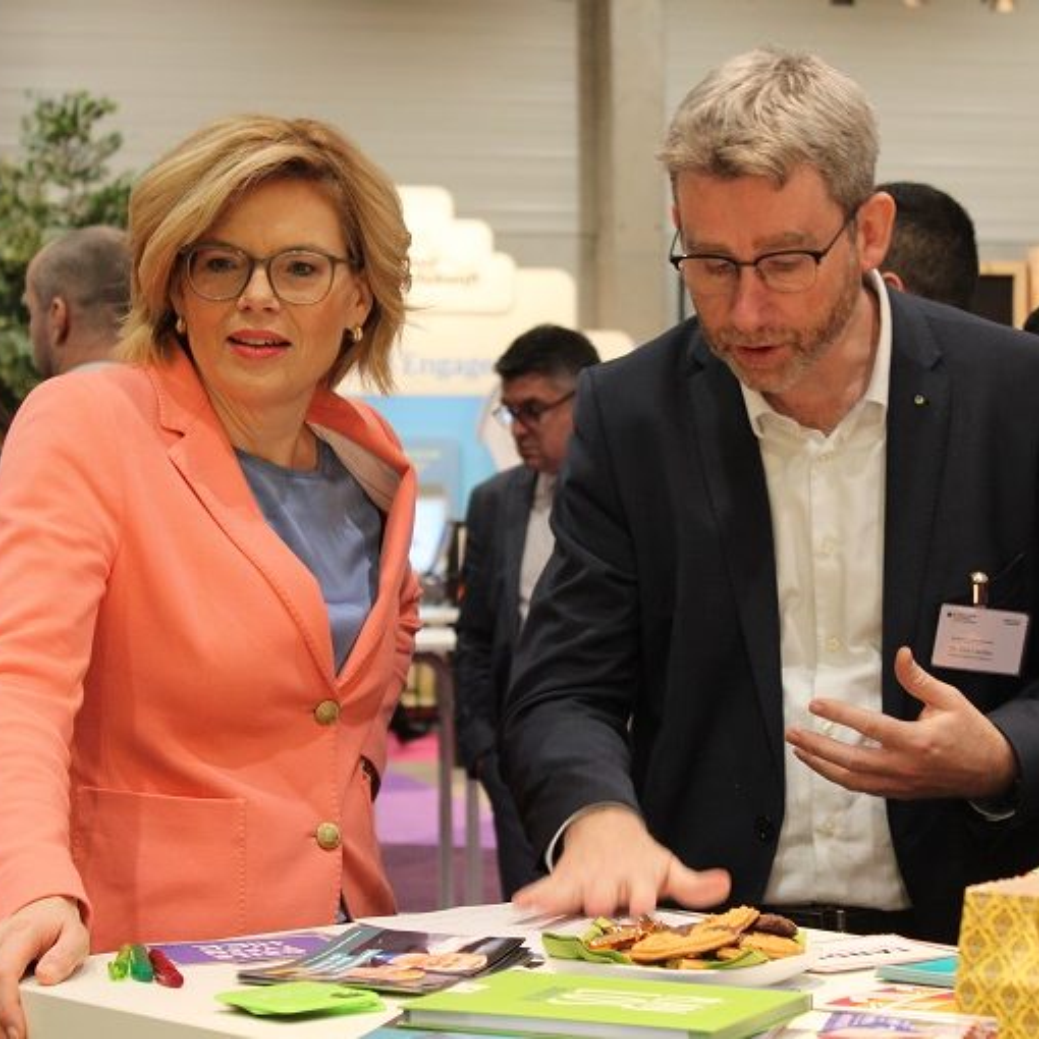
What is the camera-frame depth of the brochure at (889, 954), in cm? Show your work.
Opposite edges: (808, 963), (953, 947)
Actual size across the line of sight ≈ 13.3 cm
Size in the image = √((953 − 808)² + (963 − 947)²) = 146 px
Focal length ≈ 2030 px
Depth = focal length × actual size ÷ size in the image = 2030 × 13.3 ÷ 146 = 184.9 cm
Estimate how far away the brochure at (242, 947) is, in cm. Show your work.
Opposite edges: (161, 952), (335, 934)
Actual size across the line of sight ≈ 16.4 cm
Size in the image = √((335 − 161)² + (952 − 934)²) = 175 px
Depth = focal length × actual size ÷ size in the image = 2030 × 16.4 ÷ 175 = 190.2 cm
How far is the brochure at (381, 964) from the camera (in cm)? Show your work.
Opposite edges: (238, 976), (526, 947)
Actual size across the line of sight ≈ 25.5 cm
Size in the image = √((526 − 238)² + (976 − 947)²) = 289 px
Depth = focal length × actual size ÷ size in the image = 2030 × 25.5 ÷ 289 = 179.1 cm
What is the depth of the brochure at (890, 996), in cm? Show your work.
Opposite edges: (819, 1004), (959, 1011)
Actual size across the line of sight ≈ 11.5 cm
Size in the image = √((959 − 819)² + (1011 − 1004)²) = 140 px
Depth = focal length × actual size ÷ size in the image = 2030 × 11.5 ÷ 140 = 166.8 cm
